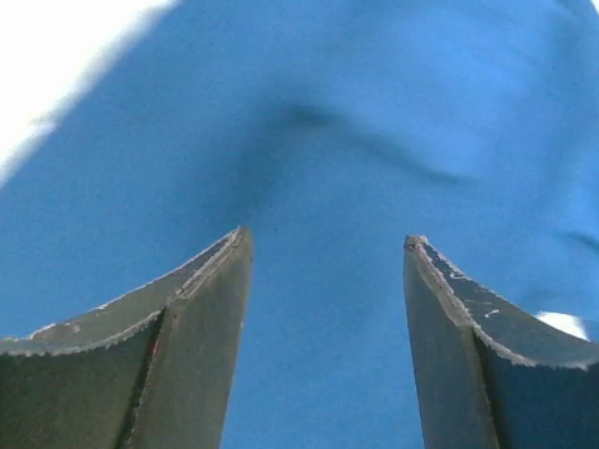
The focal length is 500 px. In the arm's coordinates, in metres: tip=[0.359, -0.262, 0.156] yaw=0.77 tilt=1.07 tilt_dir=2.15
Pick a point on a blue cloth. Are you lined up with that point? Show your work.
Blue cloth: pixel (391, 63)
Spot straight below the gripper: (254, 251)
Gap right in the image ≈ 0.083 m
Gap up in the image ≈ 0.123 m
Image right, in the arm's axes = (cos(yaw), sin(yaw)) = (cos(0.77), sin(0.77)) = (0.718, 0.696)
Image up, in the arm's axes = (-sin(yaw), cos(yaw)) = (-0.696, 0.718)
Move = gap right × image right + gap up × image up = 0.083 × (0.718, 0.696) + 0.123 × (-0.696, 0.718) = (-0.026, 0.146) m
New position = tip + move = (0.359, -0.262) + (-0.026, 0.146) = (0.333, -0.116) m
Distance to move = √((-0.026)² + 0.146²) = 0.148 m
Lined up (within 0.02 m)? 0.148 ≥ 0.02, so no
